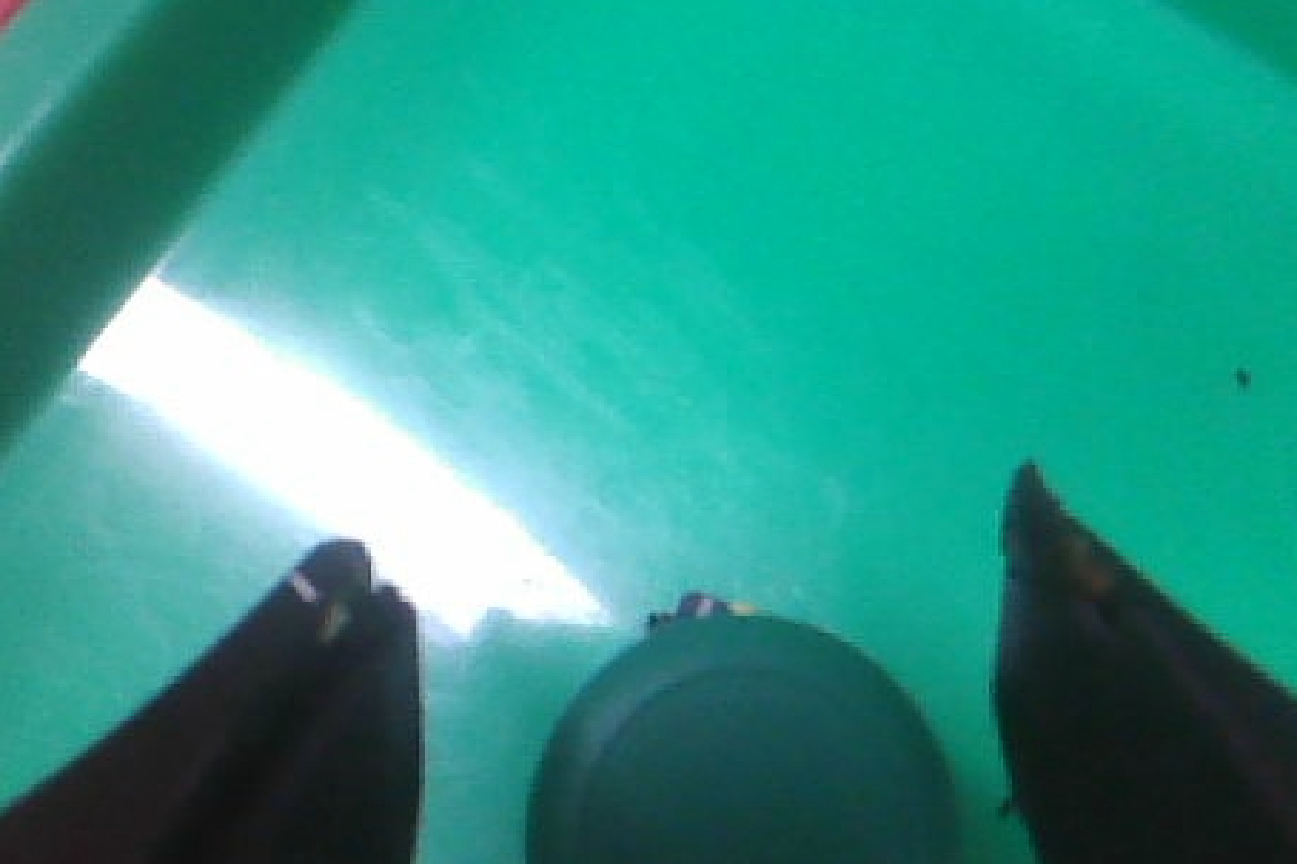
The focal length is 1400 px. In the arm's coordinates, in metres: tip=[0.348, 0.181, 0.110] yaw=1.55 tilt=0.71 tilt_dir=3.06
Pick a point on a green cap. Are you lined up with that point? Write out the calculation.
Green cap: at (739, 799)
Going straight down, the gripper lands at: (701, 646)
Error right in the image ≈ 0.003 m
Error up in the image ≈ -0.013 m
Image right, in the arm's axes = (cos(yaw), sin(yaw)) = (cos(1.55), sin(1.55)) = (0.021, 1.000)
Image up, in the arm's axes = (-sin(yaw), cos(yaw)) = (-1.000, 0.021)
Move = error right × image right + error up × image up = 0.003 × (0.021, 1.000) + (-0.013) × (-1.000, 0.021) = (0.013, 0.003) m
Target = tip + move = (0.348, 0.181) + (0.013, 0.003) = (0.361, 0.184) m
Length of the move = √(0.013² + 0.003²) = 0.013 m
Lined up (within 0.02 m)? 0.013 < 0.02, so yes
